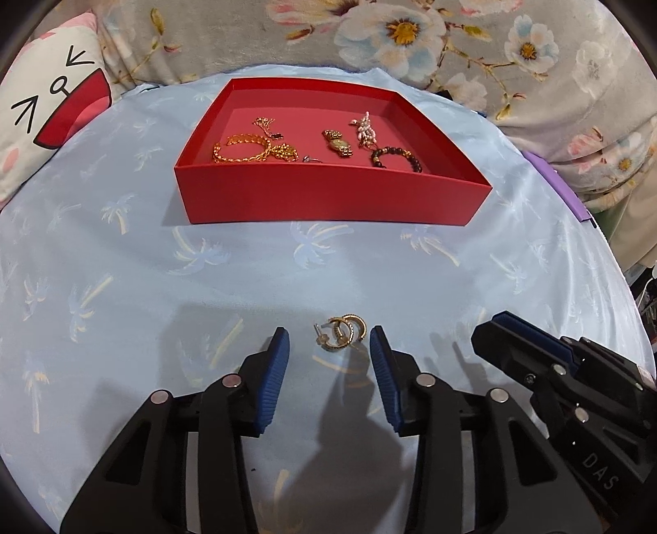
how far the point at [457, 192] from the cloth near [164, 288]
Give it in millimetres. Just the number.

218

Give me the direct distance from the earrings near [340, 338] to the point at [297, 373]. Give it in millimetres. Just the number.

30

Need depth of the earrings near [340, 338] from the camera. Give it in millimetres. Just the number.

133

Compute the depth of the cloth near [164, 288] in camera coordinates. Give it in millimetres. Just the number.

130

Okay, the point at [457, 192] versus the point at [361, 377]: which one's closer to the camera?

point at [361, 377]

The point at [240, 69] is how far from the point at [474, 247]? Give it in millimetres. Just the number.

524

Need the farther of the point at [297, 373] and the point at [492, 88] from the camera.

point at [492, 88]

Can you see whether the point at [474, 247] or the point at [133, 281] is farther from the camera?

point at [474, 247]

